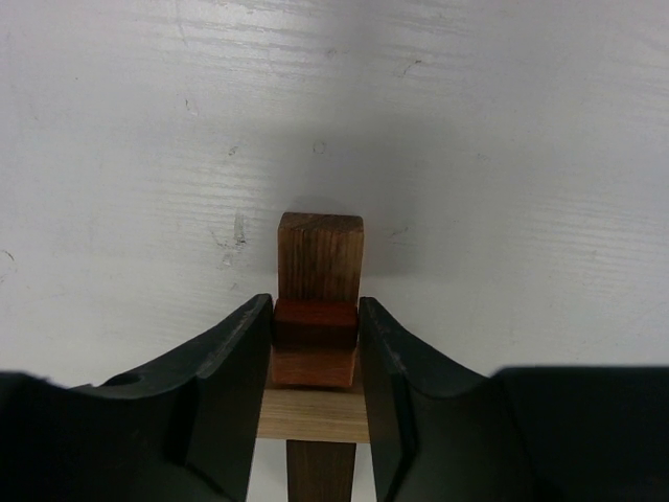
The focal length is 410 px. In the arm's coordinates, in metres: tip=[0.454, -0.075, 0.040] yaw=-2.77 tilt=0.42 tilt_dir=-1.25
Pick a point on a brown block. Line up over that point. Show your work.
Brown block: at (305, 323)
Going straight down, the gripper lands at: (315, 304)
Error right in the picture ≈ -0.004 m
Error up in the picture ≈ -0.001 m
Picture right, in the arm's axes = (cos(yaw), sin(yaw)) = (cos(-2.77), sin(-2.77)) = (-0.932, -0.363)
Picture up, in the arm's axes = (-sin(yaw), cos(yaw)) = (0.363, -0.932)
Move = error right * picture right + error up * picture up = -0.004 * (-0.932, -0.363) + (-0.001) * (0.363, -0.932) = (0.003, 0.002) m
Goal = tip + move = (0.454, -0.075) + (0.003, 0.002) = (0.457, -0.073) m
Length of the move = sqrt(0.003^2 + 0.002^2) = 0.004 m
Lined up before the move (within 0.02 m)? 0.004 < 0.02, so yes
